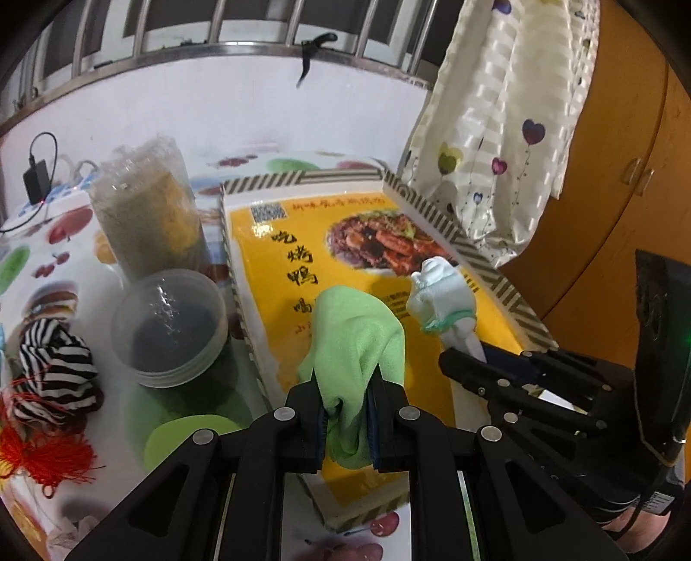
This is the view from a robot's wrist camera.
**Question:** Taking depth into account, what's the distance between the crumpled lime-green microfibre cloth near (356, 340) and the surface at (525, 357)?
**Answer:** Around 4.5 in.

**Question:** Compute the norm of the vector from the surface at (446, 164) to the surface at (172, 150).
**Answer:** Around 21.7 in.

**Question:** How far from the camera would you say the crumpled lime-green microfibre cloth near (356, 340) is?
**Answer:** Around 3.9 in.

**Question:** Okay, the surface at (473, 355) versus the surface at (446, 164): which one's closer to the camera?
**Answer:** The surface at (473, 355).

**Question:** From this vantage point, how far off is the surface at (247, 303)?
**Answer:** Around 7.9 in.

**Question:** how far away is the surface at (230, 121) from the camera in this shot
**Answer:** Around 14.9 in.

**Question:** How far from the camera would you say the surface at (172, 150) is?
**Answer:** Around 4.8 in.

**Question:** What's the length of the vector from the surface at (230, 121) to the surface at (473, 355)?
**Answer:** Around 20.1 in.

